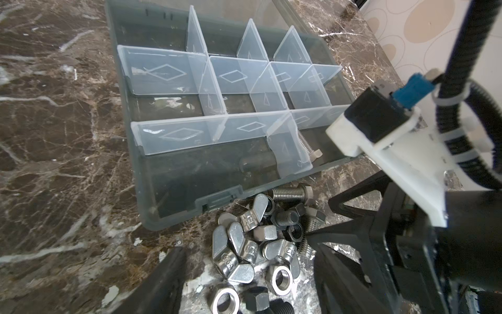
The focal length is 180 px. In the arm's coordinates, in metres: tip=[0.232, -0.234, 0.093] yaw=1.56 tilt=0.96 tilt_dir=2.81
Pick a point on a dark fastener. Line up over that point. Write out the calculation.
Dark fastener: pixel (257, 293)
Spot straight below the gripper: (212, 252)
Offset right in the image ≈ 0.039 m
Offset up in the image ≈ -0.030 m
Image right, in the arm's axes = (cos(yaw), sin(yaw)) = (cos(1.56), sin(1.56)) = (0.011, 1.000)
Image up, in the arm's axes = (-sin(yaw), cos(yaw)) = (-1.000, 0.011)
Move = offset right × image right + offset up × image up = 0.039 × (0.011, 1.000) + (-0.030) × (-1.000, 0.011) = (0.030, 0.039) m
New position = tip + move = (0.232, -0.234) + (0.030, 0.039) = (0.262, -0.195) m
Length of the move = √(0.030² + 0.039²) = 0.049 m
Lined up to begin with (within 0.02 m)? 0.049 ≥ 0.02, so no
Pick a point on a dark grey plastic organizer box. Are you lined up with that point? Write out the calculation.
Dark grey plastic organizer box: pixel (250, 105)
Spot straight below the gripper: (212, 252)
Offset right in the image ≈ 0.040 m
Offset up in the image ≈ 0.169 m
Image right, in the arm's axes = (cos(yaw), sin(yaw)) = (cos(1.56), sin(1.56)) = (0.011, 1.000)
Image up, in the arm's axes = (-sin(yaw), cos(yaw)) = (-1.000, 0.011)
Move = offset right × image right + offset up × image up = 0.040 × (0.011, 1.000) + 0.169 × (-1.000, 0.011) = (-0.169, 0.042) m
New position = tip + move = (0.232, -0.234) + (-0.169, 0.042) = (0.063, -0.192) m
Length of the move = √((-0.169)² + 0.042²) = 0.174 m
Lined up (within 0.02 m)? 0.174 ≥ 0.02, so no
